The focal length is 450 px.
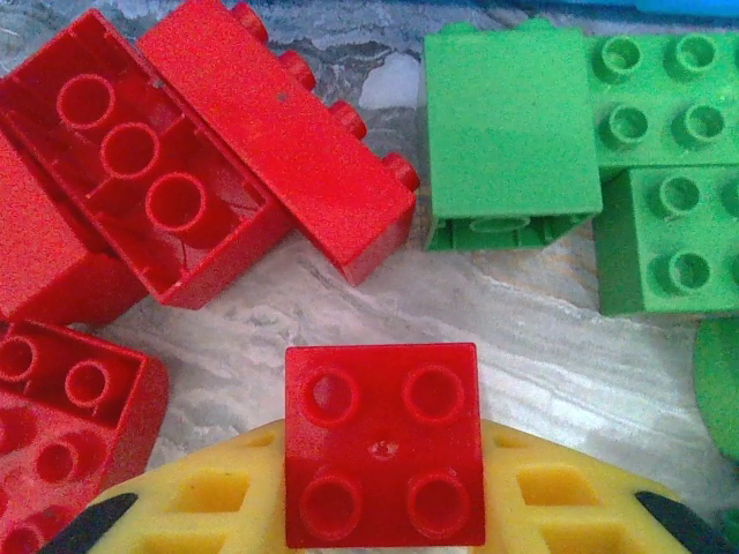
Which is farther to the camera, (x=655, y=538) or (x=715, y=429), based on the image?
(x=715, y=429)

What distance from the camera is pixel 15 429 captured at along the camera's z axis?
0.091 meters

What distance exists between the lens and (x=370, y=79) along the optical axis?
0.122m

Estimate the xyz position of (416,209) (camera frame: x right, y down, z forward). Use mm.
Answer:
(10, -17, 115)

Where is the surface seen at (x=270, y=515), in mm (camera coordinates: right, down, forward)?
(-15, 35, 66)

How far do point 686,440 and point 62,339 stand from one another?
0.471 feet

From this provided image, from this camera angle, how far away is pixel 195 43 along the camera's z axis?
90 millimetres

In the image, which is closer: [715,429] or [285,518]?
[285,518]

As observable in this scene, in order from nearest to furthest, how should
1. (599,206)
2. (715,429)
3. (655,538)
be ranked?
(655,538)
(599,206)
(715,429)

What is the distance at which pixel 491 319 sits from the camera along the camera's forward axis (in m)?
0.112

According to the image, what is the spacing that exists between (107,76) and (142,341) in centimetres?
6.4

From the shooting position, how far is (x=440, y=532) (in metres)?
0.069

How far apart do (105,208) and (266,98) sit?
0.045m

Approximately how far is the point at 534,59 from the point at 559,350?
66mm

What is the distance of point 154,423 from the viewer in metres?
0.106

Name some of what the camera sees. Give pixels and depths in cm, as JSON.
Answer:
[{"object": "small square red plastic brick", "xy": [383, 456], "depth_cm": 7.3}]

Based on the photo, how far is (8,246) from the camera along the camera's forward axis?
8.5 cm

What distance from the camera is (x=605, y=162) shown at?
0.097 m
